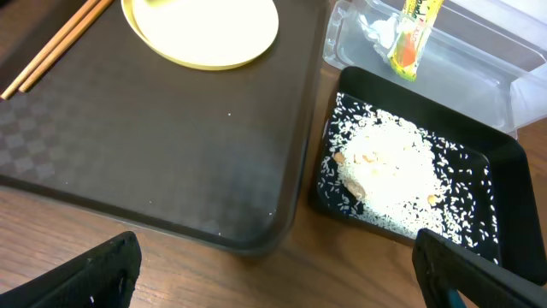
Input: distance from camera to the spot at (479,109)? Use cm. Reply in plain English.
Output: Looks like 42.6 cm.
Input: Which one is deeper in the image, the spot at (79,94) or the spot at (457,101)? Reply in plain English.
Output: It's the spot at (457,101).
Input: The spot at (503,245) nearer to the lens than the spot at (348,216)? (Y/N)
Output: N
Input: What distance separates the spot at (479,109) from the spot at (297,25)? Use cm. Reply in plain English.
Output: That's roughly 31.1 cm.
